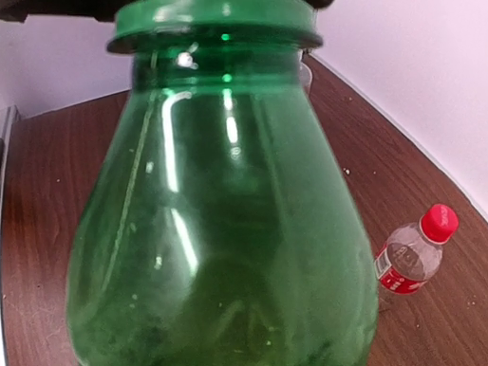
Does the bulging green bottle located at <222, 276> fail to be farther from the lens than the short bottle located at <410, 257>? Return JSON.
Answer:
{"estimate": "yes"}
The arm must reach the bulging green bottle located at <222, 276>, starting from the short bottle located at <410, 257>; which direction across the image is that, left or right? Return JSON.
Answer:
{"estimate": "left"}
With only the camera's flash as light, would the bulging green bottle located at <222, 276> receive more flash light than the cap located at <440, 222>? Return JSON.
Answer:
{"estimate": "yes"}
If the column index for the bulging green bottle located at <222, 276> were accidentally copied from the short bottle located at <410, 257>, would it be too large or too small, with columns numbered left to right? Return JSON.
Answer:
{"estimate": "too large"}
